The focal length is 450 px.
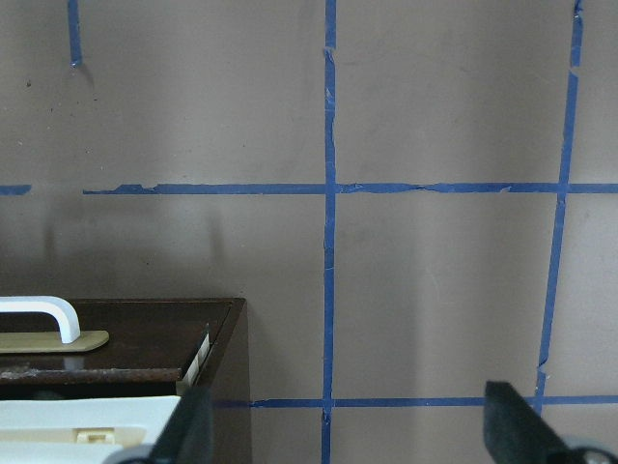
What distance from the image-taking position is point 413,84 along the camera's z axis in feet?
1.44

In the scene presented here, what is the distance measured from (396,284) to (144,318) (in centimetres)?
25.3

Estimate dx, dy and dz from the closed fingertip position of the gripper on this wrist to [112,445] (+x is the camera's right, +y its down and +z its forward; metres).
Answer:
(-0.117, 0.055, 0.077)

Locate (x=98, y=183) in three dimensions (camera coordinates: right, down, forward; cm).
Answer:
(-21.3, -4.9, 45.2)

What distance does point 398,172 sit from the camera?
0.45 meters

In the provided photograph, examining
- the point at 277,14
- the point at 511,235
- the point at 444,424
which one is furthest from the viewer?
the point at 444,424

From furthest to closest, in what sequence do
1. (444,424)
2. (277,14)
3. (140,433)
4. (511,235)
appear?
(444,424) > (511,235) > (277,14) > (140,433)

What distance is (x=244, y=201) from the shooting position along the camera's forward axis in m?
0.46

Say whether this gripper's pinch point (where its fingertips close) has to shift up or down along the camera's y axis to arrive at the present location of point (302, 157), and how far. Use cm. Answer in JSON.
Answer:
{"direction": "up", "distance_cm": 13.3}

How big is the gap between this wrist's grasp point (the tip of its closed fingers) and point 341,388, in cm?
35.8

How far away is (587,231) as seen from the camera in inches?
18.42

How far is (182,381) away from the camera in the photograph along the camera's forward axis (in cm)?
29.8

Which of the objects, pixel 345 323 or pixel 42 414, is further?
pixel 345 323

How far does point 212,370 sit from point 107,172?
24.4 cm

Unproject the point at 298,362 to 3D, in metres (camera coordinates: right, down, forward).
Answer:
(-0.013, 0.142, 0.492)

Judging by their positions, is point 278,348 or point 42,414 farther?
point 278,348

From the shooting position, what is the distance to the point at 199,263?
469 mm

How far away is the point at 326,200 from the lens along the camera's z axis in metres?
0.46

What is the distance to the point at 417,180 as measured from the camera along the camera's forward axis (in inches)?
17.93

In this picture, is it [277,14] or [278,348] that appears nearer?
[277,14]

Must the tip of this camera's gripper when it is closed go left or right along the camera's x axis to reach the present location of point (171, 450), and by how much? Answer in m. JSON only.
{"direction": "left", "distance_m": 0.046}

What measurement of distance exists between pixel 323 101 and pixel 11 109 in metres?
0.31

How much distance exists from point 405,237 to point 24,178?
39.0 centimetres

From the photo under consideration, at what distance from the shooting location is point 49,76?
43.2 cm

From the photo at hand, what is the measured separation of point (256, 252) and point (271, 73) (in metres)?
0.18

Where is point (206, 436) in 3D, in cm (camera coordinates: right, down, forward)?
(-3.3, 6.4, 14.0)

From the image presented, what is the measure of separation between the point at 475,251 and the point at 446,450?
23.6cm
